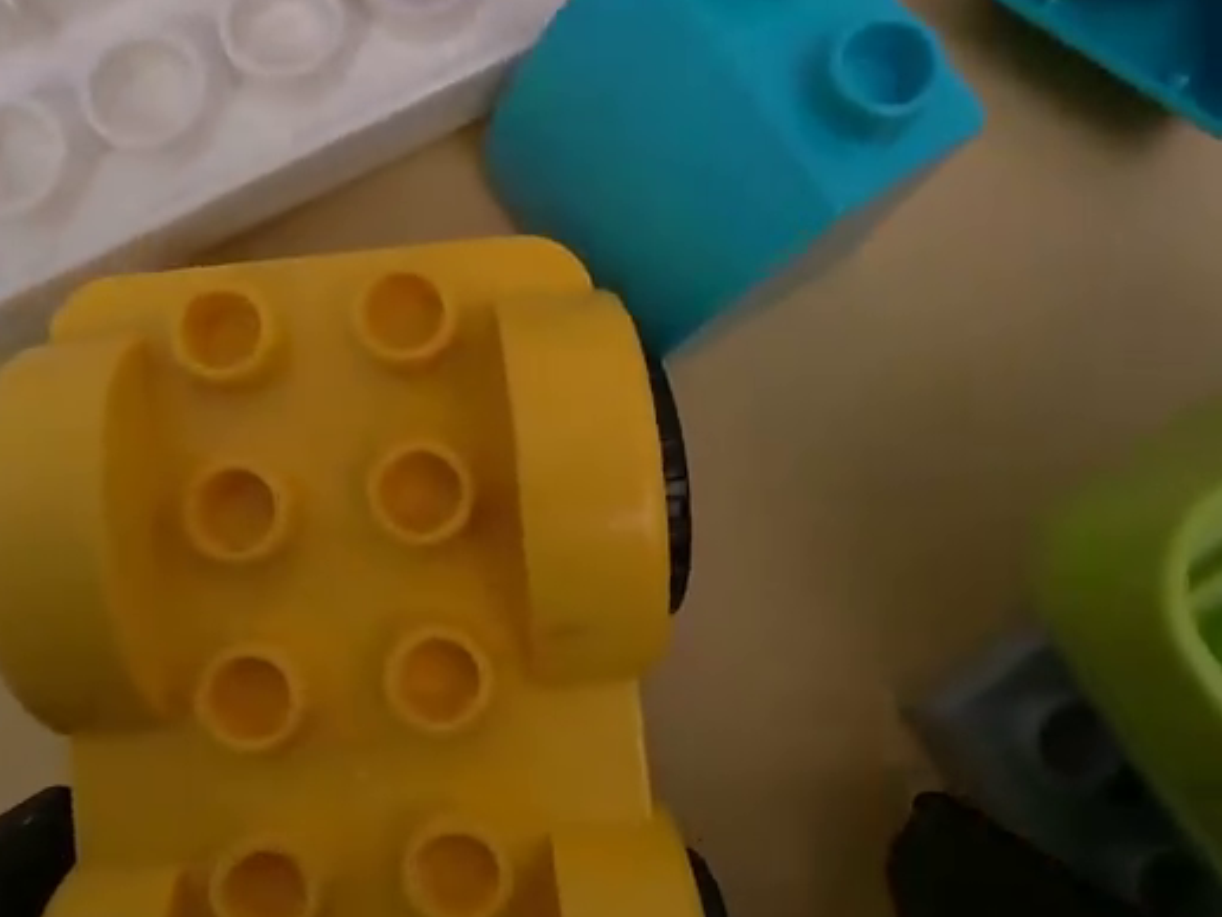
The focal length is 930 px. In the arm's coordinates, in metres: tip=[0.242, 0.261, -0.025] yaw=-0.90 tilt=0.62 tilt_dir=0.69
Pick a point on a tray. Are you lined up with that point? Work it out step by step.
Tray: pixel (822, 501)
Where the gripper would land if lowered vertically: (491, 844)
Error right in the image ≈ 0.038 m
Error up in the image ≈ 0.036 m
Image right, in the arm's axes = (cos(yaw), sin(yaw)) = (cos(-0.90), sin(-0.90)) = (0.622, -0.783)
Image up, in the arm's axes = (-sin(yaw), cos(yaw)) = (0.783, 0.622)
Move = error right × image right + error up × image up = 0.038 × (0.622, -0.783) + 0.036 × (0.783, 0.622) = (0.052, -0.007) m
Target = tip + move = (0.242, 0.261) + (0.052, -0.007) = (0.294, 0.254) m
Length of the move = √(0.052² + (-0.007)²) = 0.052 m
Lined up (within 0.02 m)? 0.052 ≥ 0.02, so no
